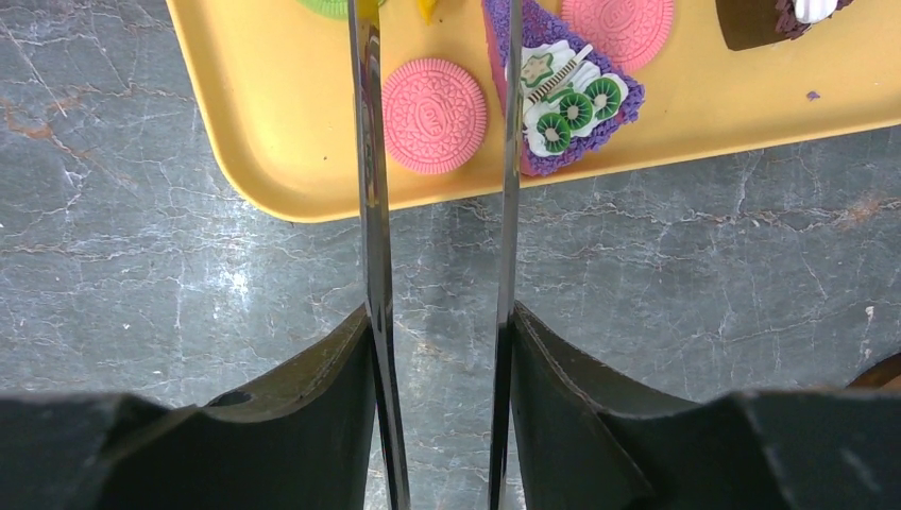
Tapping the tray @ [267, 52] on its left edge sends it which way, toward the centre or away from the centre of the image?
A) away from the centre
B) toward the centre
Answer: B
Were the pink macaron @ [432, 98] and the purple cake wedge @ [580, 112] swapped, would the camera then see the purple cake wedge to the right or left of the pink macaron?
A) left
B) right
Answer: A
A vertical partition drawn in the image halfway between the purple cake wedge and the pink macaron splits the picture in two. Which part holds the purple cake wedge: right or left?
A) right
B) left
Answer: A
